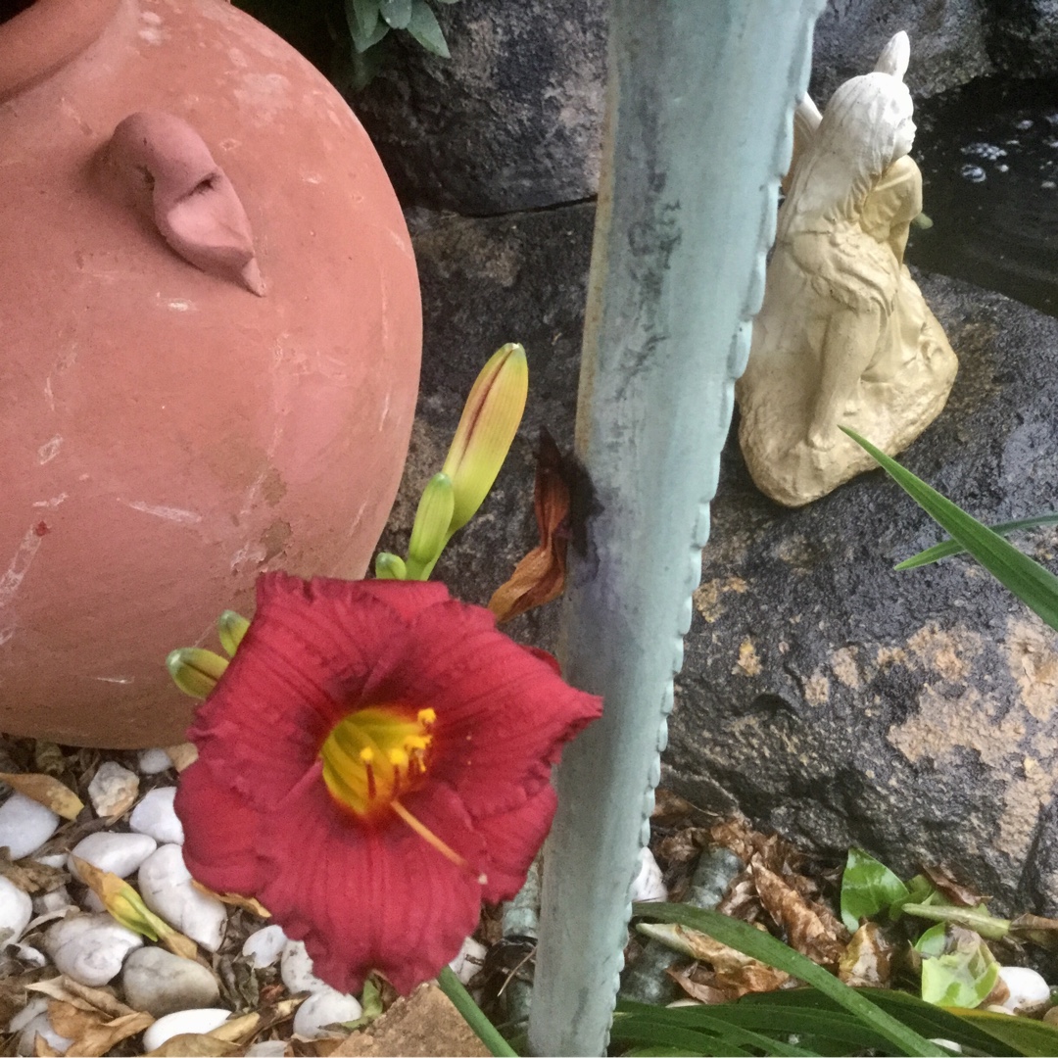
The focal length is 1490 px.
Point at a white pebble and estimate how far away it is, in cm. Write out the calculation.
Position in the image: (180, 898)
Opposite edges: (148, 856), (218, 947)
Size in the image = sqrt((218 - 148)^2 + (947 - 856)^2) = 115 px
Real size ≈ 4.4 cm
Distance from the camera = focal length * real size / size in the image = 1490 * 4.4 / 115 = 57.0 cm
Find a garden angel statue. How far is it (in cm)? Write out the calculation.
Position in the image: (843, 299)
Opposite edges: (815, 499), (900, 31)
Size in the image = sqrt((900 - 815)^2 + (499 - 31)^2) = 476 px
Real size ≈ 20.2 cm
Distance from the camera = focal length * real size / size in the image = 1490 * 20.2 / 476 = 63.2 cm
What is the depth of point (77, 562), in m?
0.455
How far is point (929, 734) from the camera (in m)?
0.592
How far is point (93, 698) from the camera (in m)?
0.493
